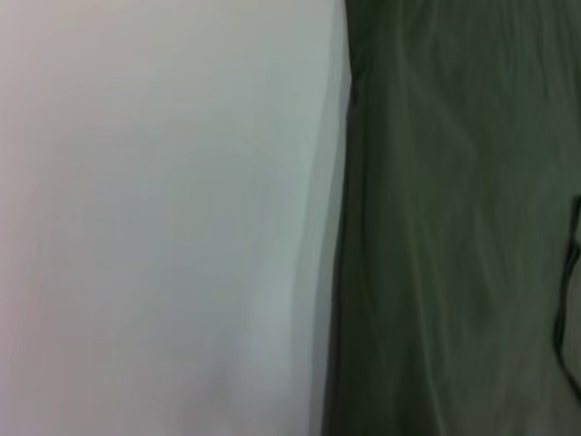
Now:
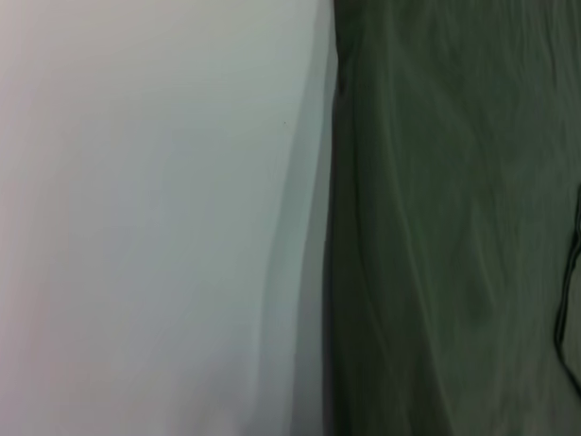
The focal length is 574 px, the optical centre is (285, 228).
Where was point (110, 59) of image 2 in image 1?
[158, 68]
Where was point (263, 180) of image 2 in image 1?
[288, 180]
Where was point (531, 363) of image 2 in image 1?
[533, 365]
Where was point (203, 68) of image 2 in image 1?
[236, 78]
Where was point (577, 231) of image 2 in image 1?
[573, 241]
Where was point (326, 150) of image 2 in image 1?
[342, 156]
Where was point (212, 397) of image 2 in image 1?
[247, 376]
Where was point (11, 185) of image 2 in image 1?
[79, 176]
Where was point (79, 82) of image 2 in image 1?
[134, 88]
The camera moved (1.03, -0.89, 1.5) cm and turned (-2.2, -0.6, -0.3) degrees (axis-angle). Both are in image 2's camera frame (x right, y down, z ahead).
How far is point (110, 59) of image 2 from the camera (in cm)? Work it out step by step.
Same point in image 1: (158, 68)
Lens distortion: small
Corrected for the turn = (158, 68) rotated by (2.2, 0.6, 0.3) degrees = (164, 44)
Shift in x = 164 - 110 = 54 px
Pixels from centre = 164 - 285 = -121 px
Depth = (focal length * move right - pixels from centre * move ahead) / shift = (574 * 1.03 - (-121) * 1.5) / 54 = (591.22 - (-181.5)) / 54 = 772.72 / 54 = 14.3 cm
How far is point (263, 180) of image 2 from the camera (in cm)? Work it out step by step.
Same point in image 1: (288, 180)
Lens distortion: small
Corrected for the turn = (288, 180) rotated by (2.2, 0.6, 0.3) degrees = (294, 158)
Shift in x = 294 - 263 = 31 px
Pixels from centre = 294 - 285 = 9 px
Depth = (focal length * move right - pixels from centre * move ahead) / shift = (574 * 1.03 - 9 * 1.5) / 31 = (591.22 - 13.5) / 31 = 577.72 / 31 = 18.6 cm
